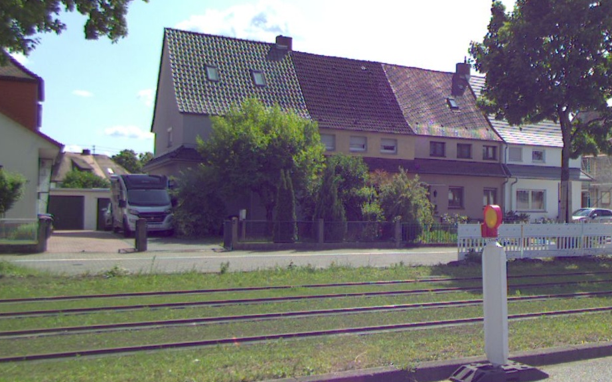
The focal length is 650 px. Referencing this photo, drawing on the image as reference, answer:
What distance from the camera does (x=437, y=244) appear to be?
24.2 m

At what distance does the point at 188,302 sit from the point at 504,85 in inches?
480

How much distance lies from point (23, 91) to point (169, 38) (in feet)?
31.9

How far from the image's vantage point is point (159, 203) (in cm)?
2993

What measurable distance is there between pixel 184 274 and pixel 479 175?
28765mm

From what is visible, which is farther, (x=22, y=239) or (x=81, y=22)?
(x=22, y=239)

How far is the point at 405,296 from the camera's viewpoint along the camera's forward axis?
1036 cm

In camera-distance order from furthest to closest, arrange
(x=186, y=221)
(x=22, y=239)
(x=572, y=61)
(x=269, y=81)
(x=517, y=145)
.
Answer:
(x=517, y=145), (x=269, y=81), (x=186, y=221), (x=22, y=239), (x=572, y=61)

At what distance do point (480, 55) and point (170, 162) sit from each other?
63.7 ft

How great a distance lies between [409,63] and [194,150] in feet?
54.8

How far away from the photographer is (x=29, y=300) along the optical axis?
10366 millimetres

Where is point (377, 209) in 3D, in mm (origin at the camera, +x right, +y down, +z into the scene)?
(3113, 777, 28262)

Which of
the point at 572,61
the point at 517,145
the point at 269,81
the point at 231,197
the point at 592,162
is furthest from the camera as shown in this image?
the point at 592,162

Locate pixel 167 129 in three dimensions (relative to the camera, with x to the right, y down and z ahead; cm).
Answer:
(-726, -318, 3668)

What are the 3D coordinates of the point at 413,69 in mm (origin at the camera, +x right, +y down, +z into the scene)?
(7054, -7600, 42012)

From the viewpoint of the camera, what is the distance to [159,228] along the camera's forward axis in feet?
102

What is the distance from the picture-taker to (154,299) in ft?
33.4

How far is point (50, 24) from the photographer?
14.9m

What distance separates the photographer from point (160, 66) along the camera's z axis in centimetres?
3864

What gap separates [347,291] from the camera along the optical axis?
1088cm

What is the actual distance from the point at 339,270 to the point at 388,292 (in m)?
2.86

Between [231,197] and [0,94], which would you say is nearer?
[0,94]
